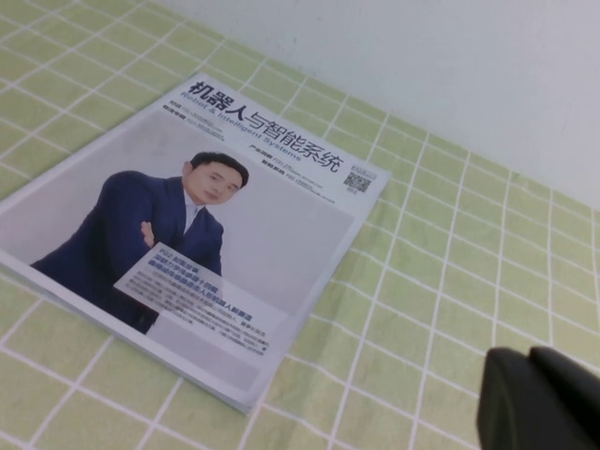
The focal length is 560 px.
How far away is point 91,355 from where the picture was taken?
328 mm

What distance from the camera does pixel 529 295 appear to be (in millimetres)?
485

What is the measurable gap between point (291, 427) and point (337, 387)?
0.044 m

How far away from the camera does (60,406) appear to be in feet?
0.995

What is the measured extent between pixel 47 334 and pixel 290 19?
16.34 inches

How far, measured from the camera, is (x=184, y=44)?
591mm

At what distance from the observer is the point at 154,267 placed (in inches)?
15.07

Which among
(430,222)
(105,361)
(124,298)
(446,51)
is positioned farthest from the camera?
(446,51)

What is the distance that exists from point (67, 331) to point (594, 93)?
506 mm

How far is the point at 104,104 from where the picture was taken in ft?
1.593

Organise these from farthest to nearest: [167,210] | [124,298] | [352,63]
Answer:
[352,63] → [167,210] → [124,298]

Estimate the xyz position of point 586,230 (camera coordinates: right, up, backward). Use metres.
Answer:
(0.299, 0.010, -0.583)

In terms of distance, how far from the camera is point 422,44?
56.7 centimetres

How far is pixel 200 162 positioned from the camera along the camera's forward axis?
0.471m

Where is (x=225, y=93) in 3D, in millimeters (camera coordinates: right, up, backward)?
(-68, 144, -554)

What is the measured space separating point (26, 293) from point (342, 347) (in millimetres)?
204

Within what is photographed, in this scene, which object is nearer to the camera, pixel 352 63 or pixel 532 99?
pixel 532 99

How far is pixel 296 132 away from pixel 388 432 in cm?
30.2

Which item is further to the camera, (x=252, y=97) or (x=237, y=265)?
(x=252, y=97)

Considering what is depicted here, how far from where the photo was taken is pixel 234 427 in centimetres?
32.5

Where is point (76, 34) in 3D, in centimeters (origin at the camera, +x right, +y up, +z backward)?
(-20.9, 19.7, -54.4)

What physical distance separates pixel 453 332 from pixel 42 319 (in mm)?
286

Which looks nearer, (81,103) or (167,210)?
(167,210)
